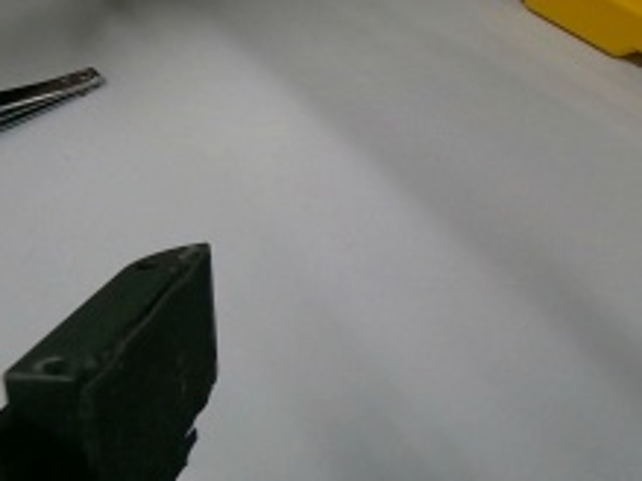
The small metal nail clipper at x=19, y=104 is how far from the spot at x=83, y=382 (centimetres)? Roughly is fine. Answer in JSON.
=> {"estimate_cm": 22}
Order the spot at x=83, y=382 and the small metal nail clipper at x=19, y=104 by distance to the camera: which is closest? Answer in JSON.
=> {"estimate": "spot at x=83, y=382"}
How far away from the viewer does the spot at x=183, y=33 sit (centimetres)? Roughly is fine. Answer in JSON.
=> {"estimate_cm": 29}
Do you think the spot at x=370, y=412 or the spot at x=74, y=45 is closer to the camera? Answer in JSON.
=> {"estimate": "spot at x=370, y=412"}
